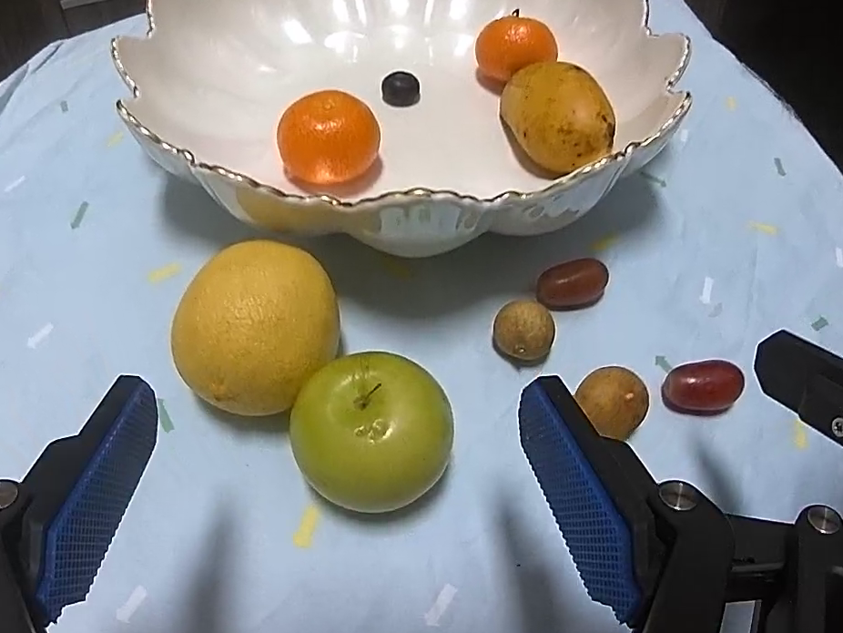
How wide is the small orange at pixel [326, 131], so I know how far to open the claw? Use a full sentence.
To grasp the small orange at pixel [326, 131], the gripper must open about 1.8 inches.
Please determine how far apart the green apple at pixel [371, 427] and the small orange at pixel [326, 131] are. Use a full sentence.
The real-world distance between the green apple at pixel [371, 427] and the small orange at pixel [326, 131] is approximately 5.2 inches.
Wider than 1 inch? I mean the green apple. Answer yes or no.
Yes.
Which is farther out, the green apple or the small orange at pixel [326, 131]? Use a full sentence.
Of the green apple and the small orange at pixel [326, 131], the camera is farther from the small orange.
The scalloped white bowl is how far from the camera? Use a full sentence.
The camera's distance to the scalloped white bowl comes out to 13.6 inches.
